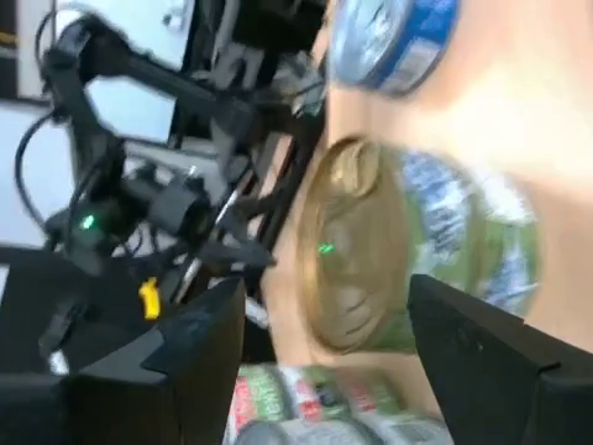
Q1. What is the depth value of the surface at (168, 190)? Roughly is fine.
A1. Maybe 42cm.

Q2. please estimate depth for the surface at (41, 312)
Roughly is fine.
A2. About 235cm.

Q3. Give the depth of the surface at (157, 40) relative to the camera. Roughly is fine.
A3. 282cm from the camera.

Q4. Measure the straight-line distance from the surface at (41, 312) to the surface at (157, 40). Roughly is fine.
A4. Approximately 195cm.

Q5. Estimate depth: the surface at (372, 20). Roughly is fine.
A5. It's roughly 22cm from the lens.

